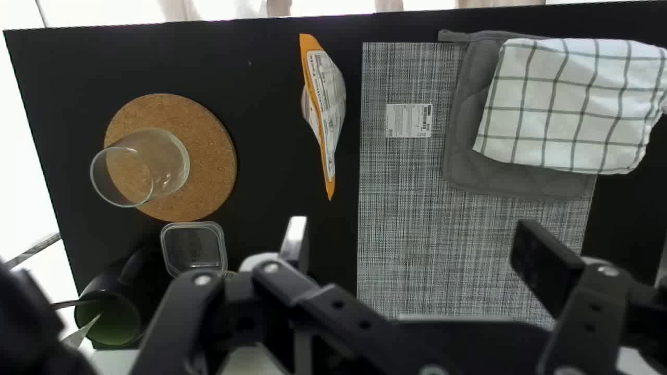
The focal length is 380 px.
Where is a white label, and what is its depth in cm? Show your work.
Location: (409, 120)
Edges: (386, 121), (432, 121)
Size in pixels = 432 − 386 = 46 px
Real size ≈ 6.1 cm
Depth = focal length × real size ÷ size in pixels = 380 × 6.1 ÷ 46 = 50.4 cm
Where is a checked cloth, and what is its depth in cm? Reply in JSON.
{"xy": [568, 109], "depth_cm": 46.8}
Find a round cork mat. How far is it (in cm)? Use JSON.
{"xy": [211, 155], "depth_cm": 52.7}
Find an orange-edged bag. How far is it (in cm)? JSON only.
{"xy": [328, 103], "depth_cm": 37.8}
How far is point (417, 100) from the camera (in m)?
0.502
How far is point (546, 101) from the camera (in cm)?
46.6
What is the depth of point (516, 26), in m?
0.470
